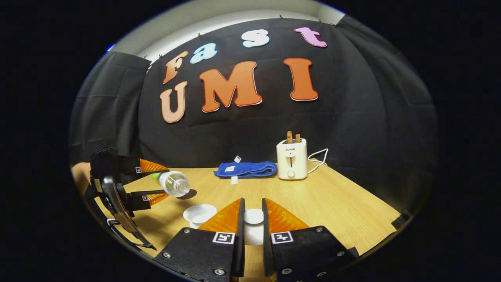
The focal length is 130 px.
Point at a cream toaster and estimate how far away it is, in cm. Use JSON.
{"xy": [291, 158], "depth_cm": 44.2}
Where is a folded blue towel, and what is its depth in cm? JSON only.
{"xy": [244, 169], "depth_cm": 59.9}
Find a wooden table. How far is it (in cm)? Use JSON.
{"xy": [332, 203], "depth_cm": 24.6}
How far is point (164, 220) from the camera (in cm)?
23.1
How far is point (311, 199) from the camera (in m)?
0.30
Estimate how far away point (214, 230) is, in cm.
8.0
